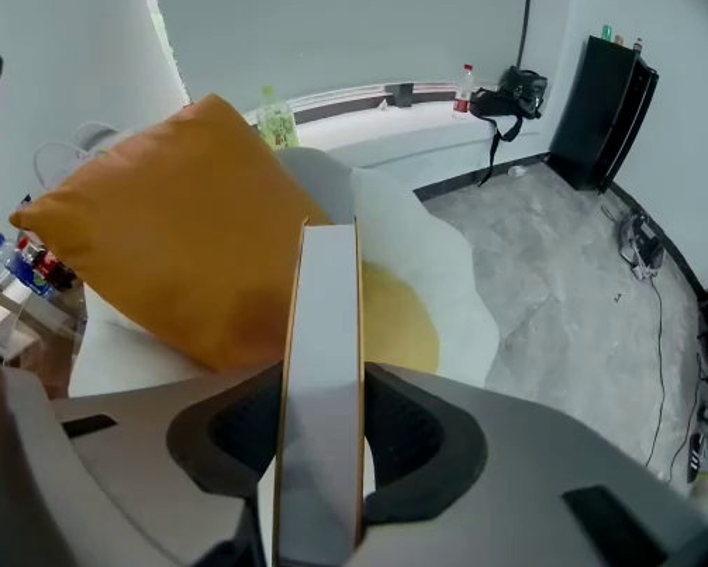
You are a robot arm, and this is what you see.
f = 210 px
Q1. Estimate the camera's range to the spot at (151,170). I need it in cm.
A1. 16.1

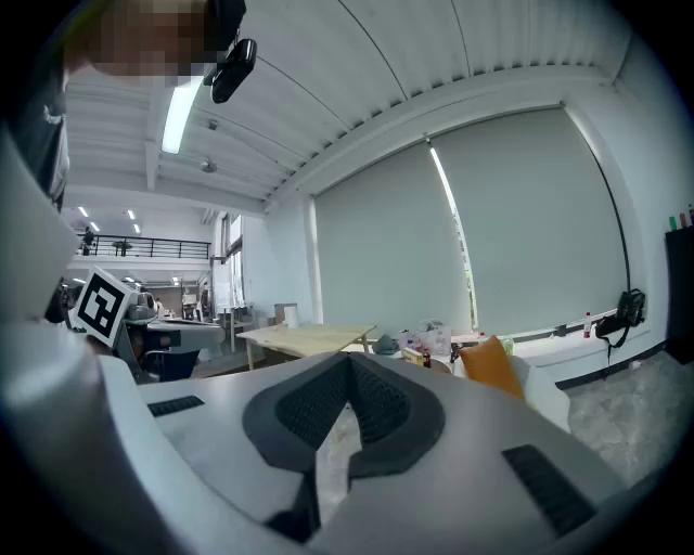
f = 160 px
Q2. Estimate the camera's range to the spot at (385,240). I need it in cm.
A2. 176.2

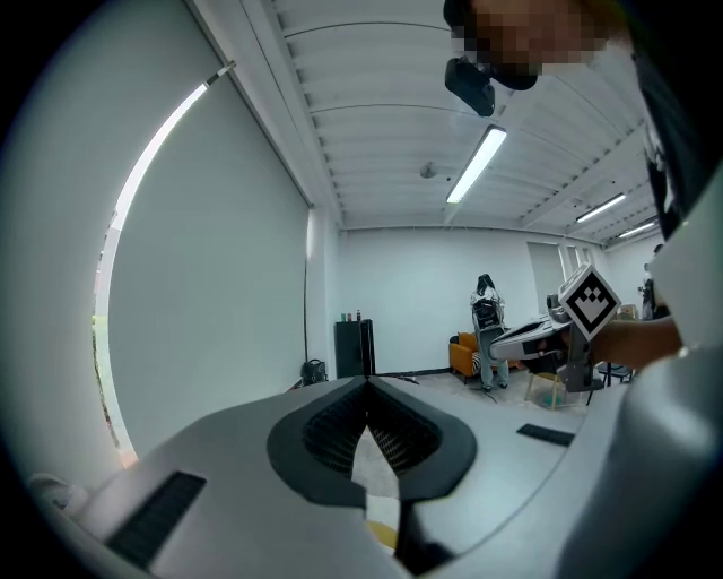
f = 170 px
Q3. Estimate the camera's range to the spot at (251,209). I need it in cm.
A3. 96.2

